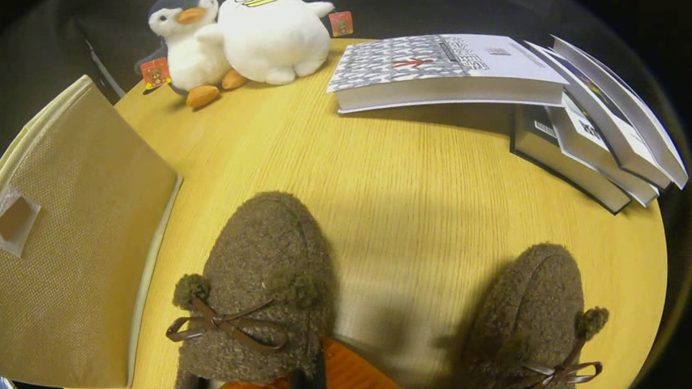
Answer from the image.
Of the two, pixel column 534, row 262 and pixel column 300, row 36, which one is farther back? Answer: Pixel column 300, row 36.
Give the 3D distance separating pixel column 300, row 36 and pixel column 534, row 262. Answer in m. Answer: Approximately 0.345 m.
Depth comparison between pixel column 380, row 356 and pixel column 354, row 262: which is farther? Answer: Pixel column 354, row 262.
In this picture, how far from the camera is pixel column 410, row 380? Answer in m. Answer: Approximately 0.134 m.
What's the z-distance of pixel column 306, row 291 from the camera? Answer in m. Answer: Approximately 0.117 m.
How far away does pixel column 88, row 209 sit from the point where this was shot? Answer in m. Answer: Approximately 0.125 m.
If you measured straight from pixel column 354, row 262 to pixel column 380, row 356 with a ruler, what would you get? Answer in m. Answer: Approximately 0.081 m.
